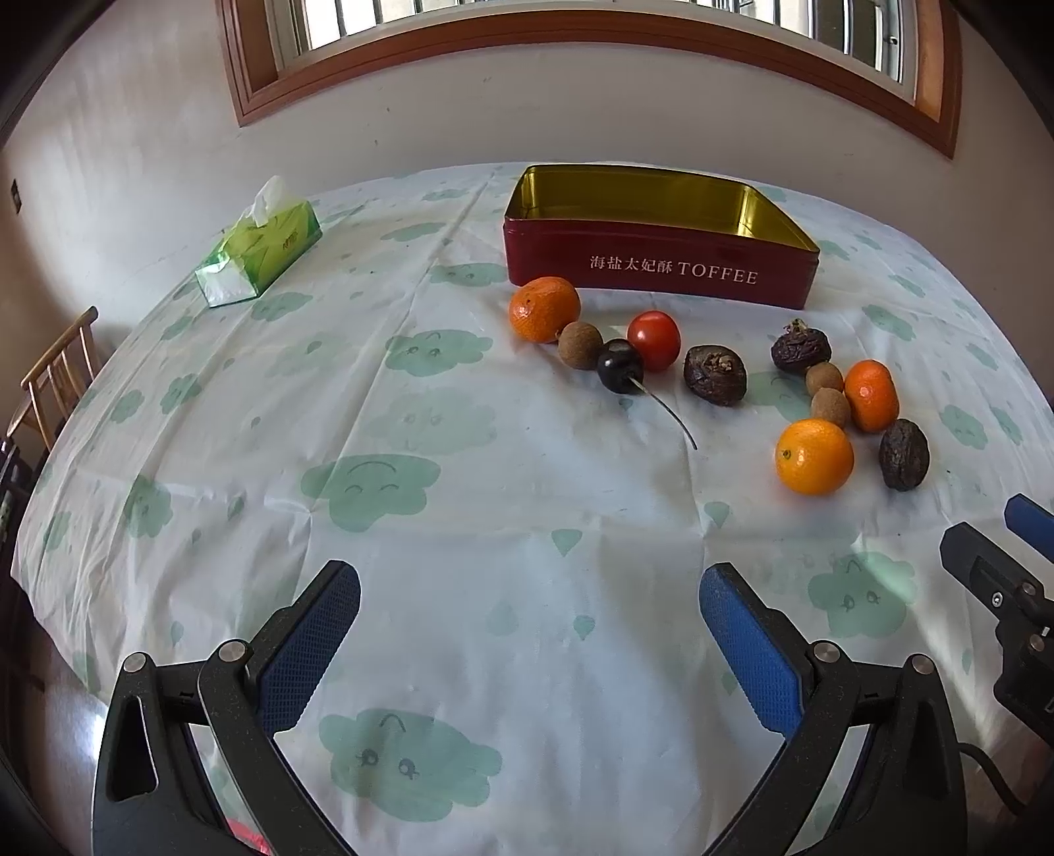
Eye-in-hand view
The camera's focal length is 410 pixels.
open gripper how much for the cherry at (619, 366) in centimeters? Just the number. 2.4
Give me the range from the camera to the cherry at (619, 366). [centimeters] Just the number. 18.9
